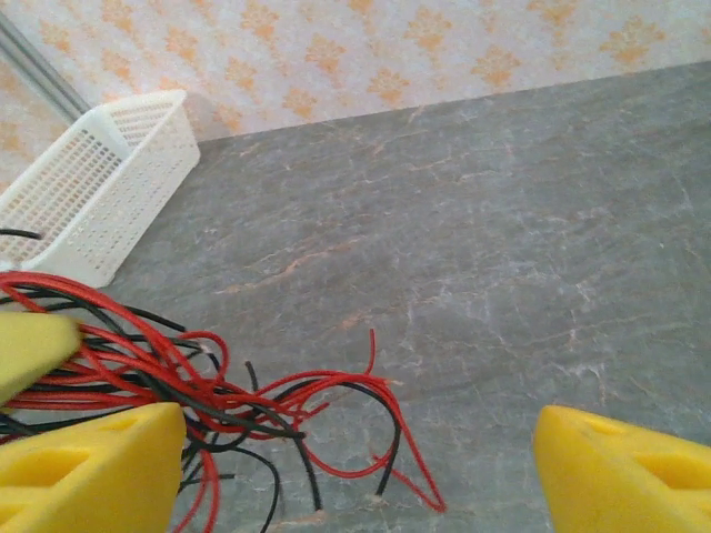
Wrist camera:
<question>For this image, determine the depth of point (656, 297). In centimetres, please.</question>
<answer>33.1</answer>
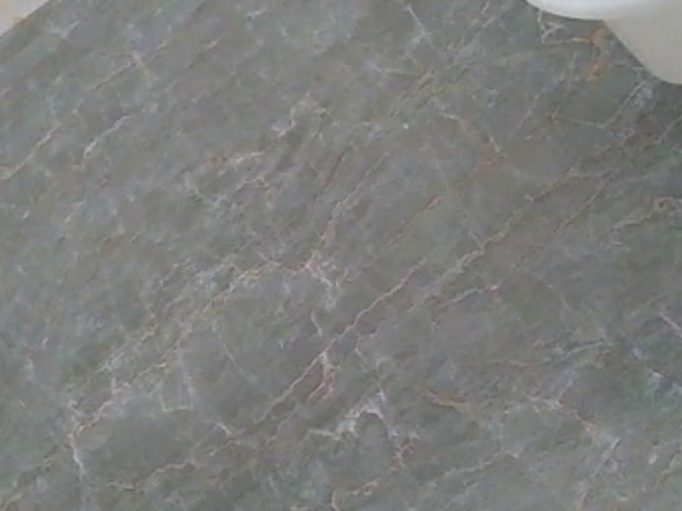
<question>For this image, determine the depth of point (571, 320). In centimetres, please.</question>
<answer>28.6</answer>
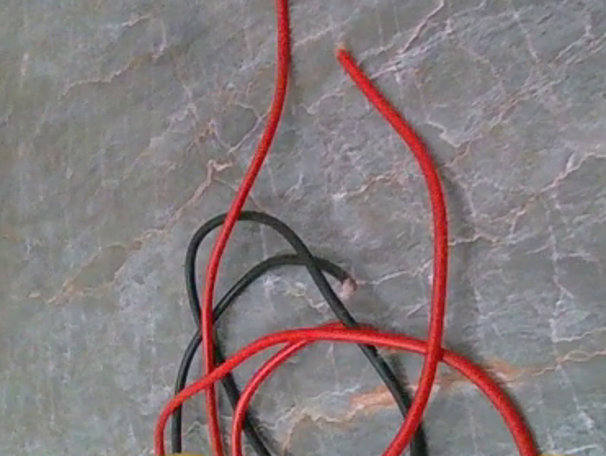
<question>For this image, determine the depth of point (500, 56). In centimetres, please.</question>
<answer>14.7</answer>
